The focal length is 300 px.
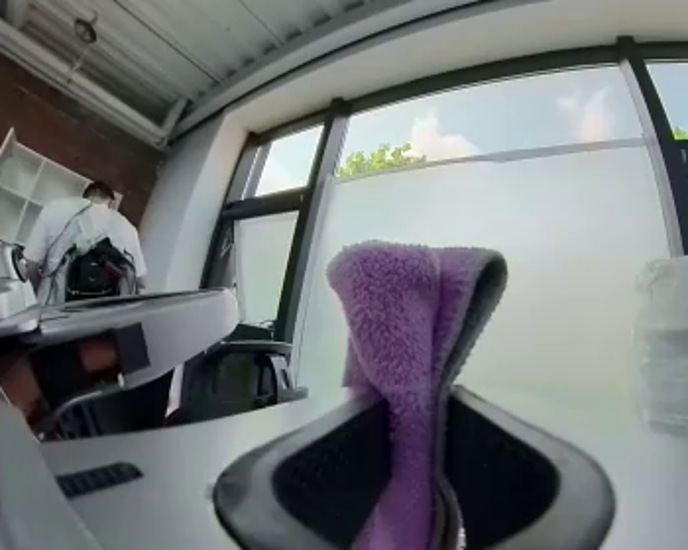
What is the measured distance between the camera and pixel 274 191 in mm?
2076

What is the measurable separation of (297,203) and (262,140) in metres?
1.009

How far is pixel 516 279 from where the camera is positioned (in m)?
0.956

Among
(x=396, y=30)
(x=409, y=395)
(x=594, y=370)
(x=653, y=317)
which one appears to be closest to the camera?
(x=409, y=395)

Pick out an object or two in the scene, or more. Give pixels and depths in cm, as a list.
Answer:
- purple cloth (401,317): 9.6 cm

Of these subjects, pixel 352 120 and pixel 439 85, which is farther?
pixel 352 120

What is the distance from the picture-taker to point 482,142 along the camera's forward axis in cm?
116.8

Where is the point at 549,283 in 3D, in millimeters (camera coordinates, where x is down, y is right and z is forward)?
(46, 710, 874)

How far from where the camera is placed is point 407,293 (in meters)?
0.096

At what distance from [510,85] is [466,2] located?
0.470m

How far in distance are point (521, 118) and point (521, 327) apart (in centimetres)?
94.0

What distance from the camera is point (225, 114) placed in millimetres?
2194

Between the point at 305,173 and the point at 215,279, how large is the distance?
1.033 m

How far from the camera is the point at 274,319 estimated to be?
5.882 ft

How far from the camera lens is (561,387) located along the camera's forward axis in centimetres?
78.2

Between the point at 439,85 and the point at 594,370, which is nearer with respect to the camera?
the point at 594,370

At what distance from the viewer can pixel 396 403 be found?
0.096 m

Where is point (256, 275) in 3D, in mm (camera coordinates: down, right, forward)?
(11, -585, 2016)
